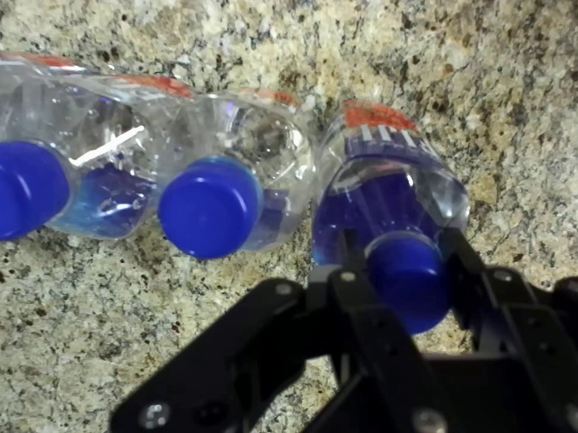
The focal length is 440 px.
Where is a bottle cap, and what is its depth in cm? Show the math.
Pixel: (407, 275)
Endpoints: (399, 238), (418, 333)
Span in pixels = √((418 − 399)² + (333 − 238)²) = 97 px
Real span ≈ 3.3 cm
Depth = focal length × real span / span in pixels = 440 × 3.3 / 97 = 15.0 cm
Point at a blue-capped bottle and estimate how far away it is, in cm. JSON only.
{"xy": [391, 194], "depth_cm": 17.2}
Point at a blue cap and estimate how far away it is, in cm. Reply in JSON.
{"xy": [3, 179], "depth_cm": 13.3}
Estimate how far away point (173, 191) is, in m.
0.14
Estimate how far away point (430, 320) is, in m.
0.15
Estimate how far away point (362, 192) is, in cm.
17.5
